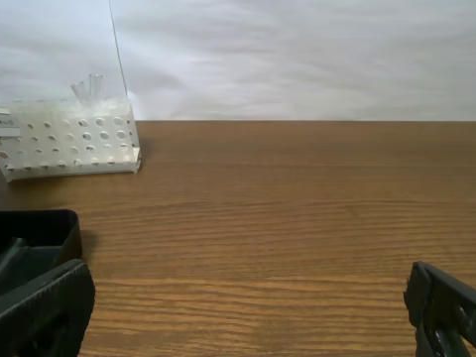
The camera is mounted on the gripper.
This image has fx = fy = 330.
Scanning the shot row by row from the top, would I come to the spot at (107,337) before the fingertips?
no

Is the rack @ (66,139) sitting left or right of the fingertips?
left

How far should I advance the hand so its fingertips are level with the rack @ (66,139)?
13.1 in

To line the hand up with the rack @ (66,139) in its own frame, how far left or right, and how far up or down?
left 9.9 in; down 3.3 in

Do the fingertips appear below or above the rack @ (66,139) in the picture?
below

